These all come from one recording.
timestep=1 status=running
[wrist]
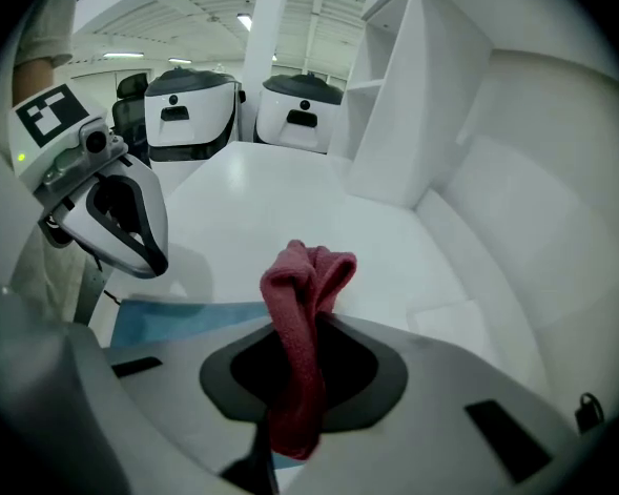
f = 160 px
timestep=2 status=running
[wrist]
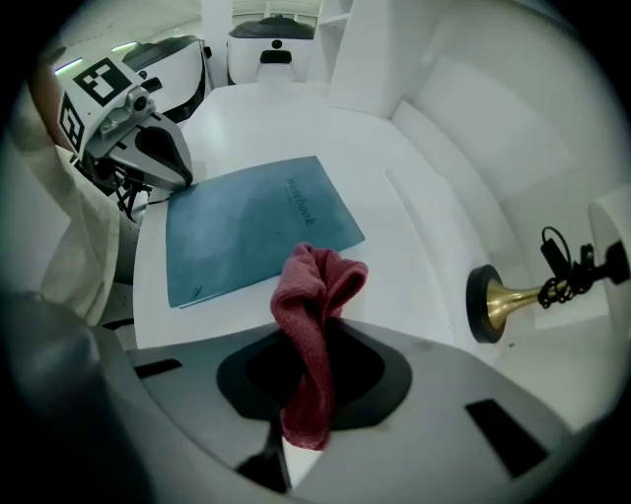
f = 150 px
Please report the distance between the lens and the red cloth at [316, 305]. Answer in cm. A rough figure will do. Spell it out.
ten centimetres

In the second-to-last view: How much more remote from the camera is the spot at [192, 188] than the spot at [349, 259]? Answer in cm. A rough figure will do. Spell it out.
fifteen centimetres

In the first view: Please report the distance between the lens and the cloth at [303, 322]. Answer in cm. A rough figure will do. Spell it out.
nine centimetres

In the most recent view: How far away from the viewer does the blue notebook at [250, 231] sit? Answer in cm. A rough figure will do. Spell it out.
fifteen centimetres

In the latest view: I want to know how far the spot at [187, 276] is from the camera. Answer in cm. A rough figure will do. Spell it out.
twelve centimetres

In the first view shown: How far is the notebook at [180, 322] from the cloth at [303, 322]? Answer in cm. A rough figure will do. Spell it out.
thirteen centimetres

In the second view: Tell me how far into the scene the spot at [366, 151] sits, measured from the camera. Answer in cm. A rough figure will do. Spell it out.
twenty-five centimetres

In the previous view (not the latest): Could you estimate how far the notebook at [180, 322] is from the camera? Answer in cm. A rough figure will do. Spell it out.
twelve centimetres

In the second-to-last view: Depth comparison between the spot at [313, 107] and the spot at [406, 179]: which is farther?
the spot at [313, 107]

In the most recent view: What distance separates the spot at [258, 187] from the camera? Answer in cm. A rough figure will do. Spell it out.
seventeen centimetres

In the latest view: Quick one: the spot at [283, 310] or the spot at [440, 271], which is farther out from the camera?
the spot at [440, 271]

